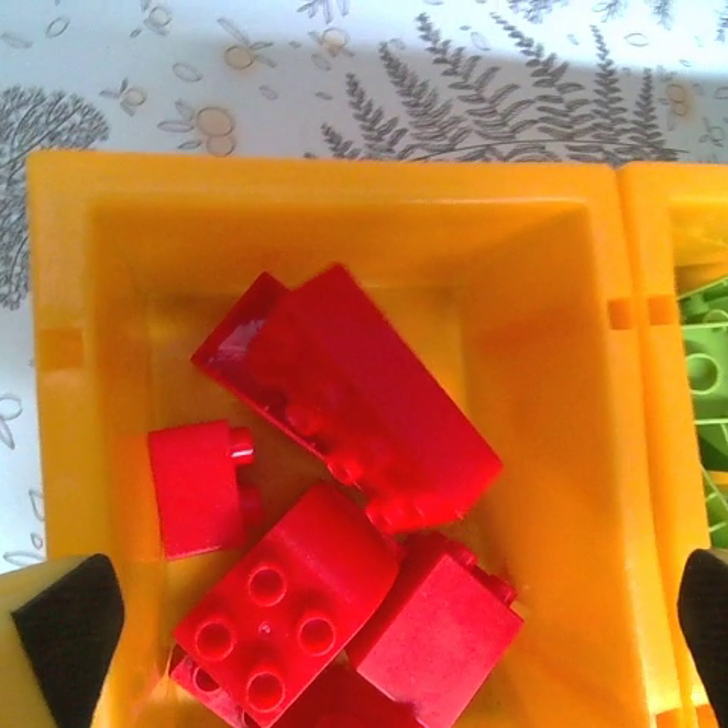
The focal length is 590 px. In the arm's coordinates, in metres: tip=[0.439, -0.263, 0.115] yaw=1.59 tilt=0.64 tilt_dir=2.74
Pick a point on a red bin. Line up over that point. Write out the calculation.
Red bin: pixel (533, 304)
Spot straight below the gripper: (331, 531)
Gap right in the image ≈ 0.051 m
Gap up in the image ≈ 0.057 m
Image right, in the arm's axes = (cos(yaw), sin(yaw)) = (cos(1.59), sin(1.59)) = (-0.019, 1.000)
Image up, in the arm's axes = (-sin(yaw), cos(yaw)) = (-1.000, -0.019)
Move = gap right × image right + gap up × image up = 0.051 × (-0.019, 1.000) + 0.057 × (-1.000, -0.019) = (-0.058, 0.050) m
New position = tip + move = (0.439, -0.263) + (-0.058, 0.050) = (0.381, -0.213) m
Length of the move = √((-0.058)² + 0.050²) = 0.077 m
Lined up already (within 0.02 m)? 0.077 ≥ 0.02, so no
